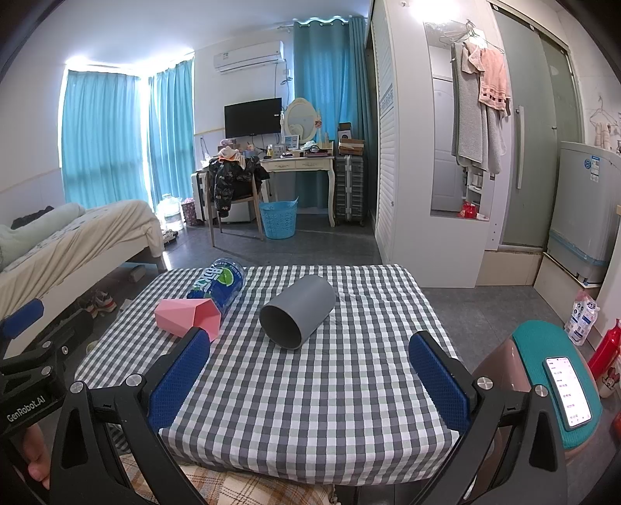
distance camera to point x=283, y=156: 7.3 feet
pixel of the grey cup: x=298, y=316
checked tablecloth visible: Y
